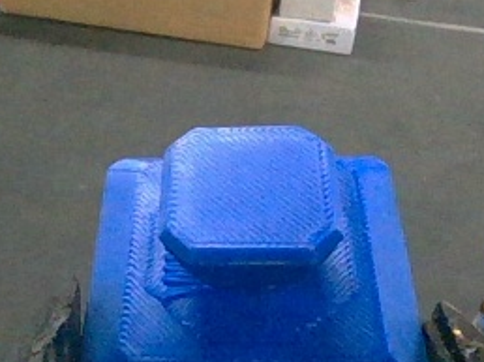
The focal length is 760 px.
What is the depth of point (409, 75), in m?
1.192
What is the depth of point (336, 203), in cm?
8.5
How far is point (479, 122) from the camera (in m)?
1.024
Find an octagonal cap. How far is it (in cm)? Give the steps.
Location: (248, 190)
Edge pixels: (161, 207), (337, 201)
Size in pixels = sqrt((337 - 161)^2 + (207 - 201)^2) = 176 px
Actual size: about 2.0 cm
Depth = focal length * actual size / size in pixels = 760 * 2.0 / 176 = 8.6 cm
